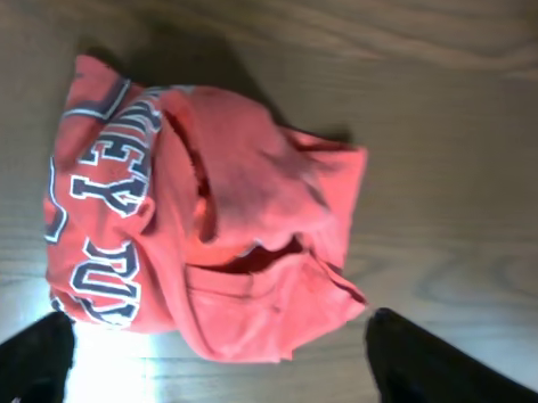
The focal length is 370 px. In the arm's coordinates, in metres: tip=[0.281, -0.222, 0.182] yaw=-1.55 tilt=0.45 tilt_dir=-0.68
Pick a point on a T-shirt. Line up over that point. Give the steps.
T-shirt: at (219, 210)
Where the gripper would land: (158, 237)
Error right in the picture ~ 0.033 m
Error up in the picture ~ 0.015 m
Picture right, in the arm's axes = (cos(yaw), sin(yaw)) = (cos(-1.55), sin(-1.55)) = (0.021, -1.000)
Picture up, in the arm's axes = (-sin(yaw), cos(yaw)) = (1.000, 0.021)
Move = error right * picture right + error up * picture up = 0.033 * (0.021, -1.000) + 0.015 * (1.000, 0.021) = (0.016, -0.033) m
Target = tip + move = (0.281, -0.222) + (0.016, -0.033) = (0.297, -0.255) m
Length of the move = sqrt(0.016**2 + (-0.033)**2) = 0.037 m
Lined up already (within 0.02 m)? 0.037 >= 0.02, so no
